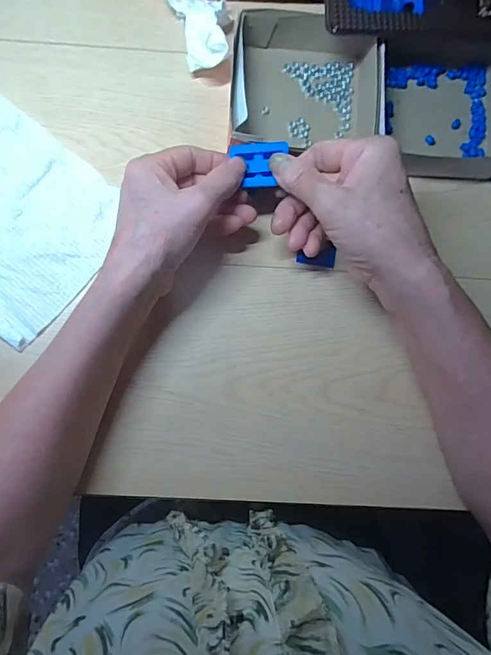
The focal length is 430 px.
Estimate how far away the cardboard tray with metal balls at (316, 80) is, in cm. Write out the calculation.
Endpoints: (231, 80), (383, 80)
Physical span ≈ 13.0 cm
Span in pixels = 383 - 231 = 152 px
Depth = focal length · physical span / span in pixels = 430 · 13.0 / 152 = 36.8 cm
